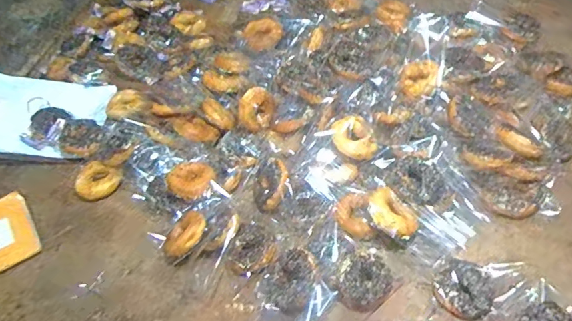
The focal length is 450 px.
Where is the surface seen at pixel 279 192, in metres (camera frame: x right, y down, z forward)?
(-0.012, 0.056, 0.811)

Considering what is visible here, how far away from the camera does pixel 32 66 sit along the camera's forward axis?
3.826 ft

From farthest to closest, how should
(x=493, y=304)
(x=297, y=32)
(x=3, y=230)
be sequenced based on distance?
(x=297, y=32), (x=3, y=230), (x=493, y=304)

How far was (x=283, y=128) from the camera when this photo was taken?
891 millimetres

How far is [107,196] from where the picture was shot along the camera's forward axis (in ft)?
2.956

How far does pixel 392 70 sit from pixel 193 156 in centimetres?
45.0

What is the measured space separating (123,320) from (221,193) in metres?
0.261

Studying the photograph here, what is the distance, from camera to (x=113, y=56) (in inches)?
45.25

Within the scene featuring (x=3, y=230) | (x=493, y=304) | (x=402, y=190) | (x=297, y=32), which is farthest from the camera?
(x=297, y=32)

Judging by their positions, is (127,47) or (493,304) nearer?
(493,304)

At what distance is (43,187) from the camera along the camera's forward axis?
3.011 ft

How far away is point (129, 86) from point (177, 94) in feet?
0.591

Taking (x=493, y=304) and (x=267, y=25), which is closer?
(x=493, y=304)

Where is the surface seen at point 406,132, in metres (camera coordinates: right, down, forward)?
(0.219, -0.052, 0.828)

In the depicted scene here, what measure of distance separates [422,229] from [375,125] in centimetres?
20.7

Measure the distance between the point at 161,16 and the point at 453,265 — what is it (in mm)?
977

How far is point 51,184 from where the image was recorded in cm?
92.1

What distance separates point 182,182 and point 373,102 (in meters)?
0.406

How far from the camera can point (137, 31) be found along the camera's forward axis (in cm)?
120.2

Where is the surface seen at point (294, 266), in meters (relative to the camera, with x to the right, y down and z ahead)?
(0.013, 0.165, 0.706)

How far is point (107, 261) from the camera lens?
0.804 metres

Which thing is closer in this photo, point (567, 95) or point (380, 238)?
point (380, 238)

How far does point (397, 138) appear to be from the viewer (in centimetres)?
83.0
